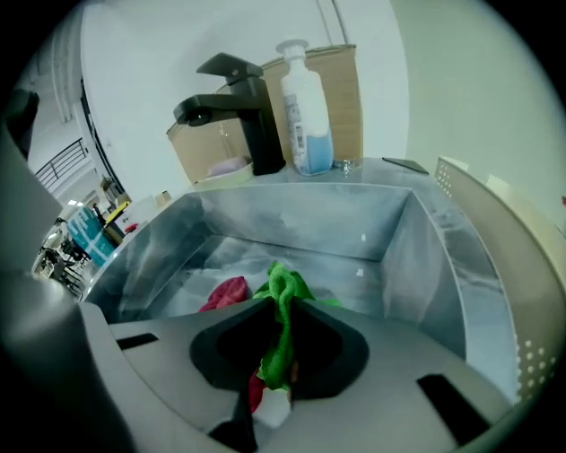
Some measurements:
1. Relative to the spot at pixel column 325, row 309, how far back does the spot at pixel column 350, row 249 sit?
4.7 inches
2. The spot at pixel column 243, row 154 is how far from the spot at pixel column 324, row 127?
9.8 inches
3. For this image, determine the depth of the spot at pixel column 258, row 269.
9.4 inches
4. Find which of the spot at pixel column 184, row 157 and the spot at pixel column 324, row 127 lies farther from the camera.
the spot at pixel column 184, row 157
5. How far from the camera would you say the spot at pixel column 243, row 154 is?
12.4 inches
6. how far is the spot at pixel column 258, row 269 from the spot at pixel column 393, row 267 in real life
8.3 inches
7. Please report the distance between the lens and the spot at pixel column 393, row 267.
5.5 inches
